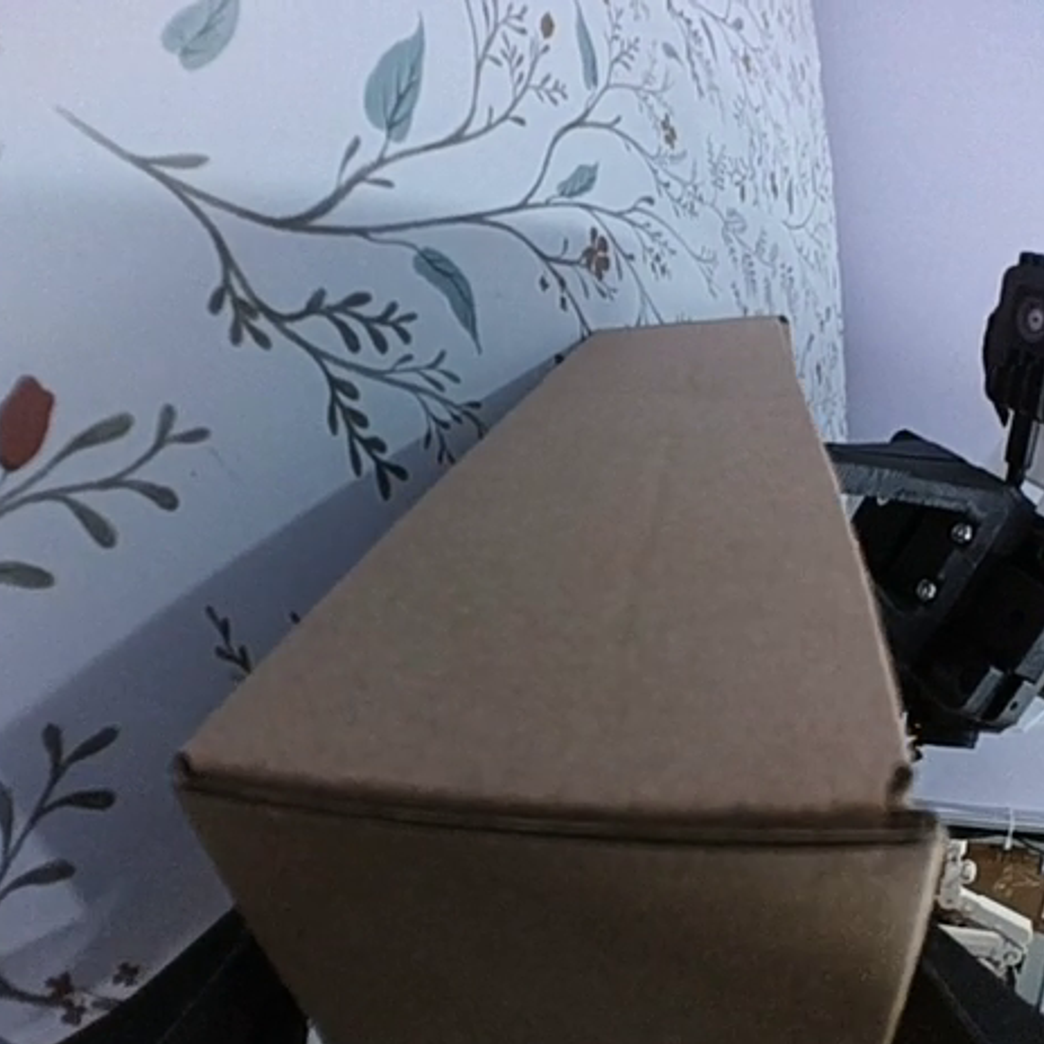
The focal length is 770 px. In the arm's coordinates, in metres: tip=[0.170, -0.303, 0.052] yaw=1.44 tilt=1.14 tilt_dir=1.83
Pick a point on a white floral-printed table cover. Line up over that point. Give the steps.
White floral-printed table cover: at (215, 264)
Where the gripper would land: (295, 833)
Error right in the picture ≈ -0.011 m
Error up in the picture ≈ 0.090 m
Picture right, in the arm's axes = (cos(yaw), sin(yaw)) = (cos(1.44), sin(1.44)) = (0.130, 0.991)
Picture up, in the arm's axes = (-sin(yaw), cos(yaw)) = (-0.991, 0.130)
Move = error right * picture right + error up * picture up = -0.011 * (0.130, 0.991) + 0.090 * (-0.991, 0.130) = (-0.091, 0.001) m
New position = tip + move = (0.170, -0.303) + (-0.091, 0.001) = (0.079, -0.302) m
Distance to move = sqrt((-0.091)^2 + 0.001^2) = 0.091 m
Lined up to begin with (within 0.02 m)? 0.091 >= 0.02, so no
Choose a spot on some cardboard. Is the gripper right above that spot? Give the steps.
Cardboard: at (551, 812)
Where the gripper would land: (295, 833)
Error right in the picture ≈ -0.039 m, ignoring height (the point only appears right of the landing spot because of the viewpoint)
Error up in the picture ≈ 0.039 m
Picture right, in the arm's axes = (cos(yaw), sin(yaw)) = (cos(1.44), sin(1.44)) = (0.130, 0.991)
Picture up, in the arm's axes = (-sin(yaw), cos(yaw)) = (-0.991, 0.130)
Move = error right * picture right + error up * picture up = -0.039 * (0.130, 0.991) + 0.039 * (-0.991, 0.130) = (-0.044, -0.034) m
New position = tip + move = (0.170, -0.303) + (-0.044, -0.034) = (0.126, -0.337) m
Distance to move = sqrt((-0.044)^2 + (-0.034)^2) = 0.056 m
Lined up (within 0.02 m)? 0.056 >= 0.02, so no
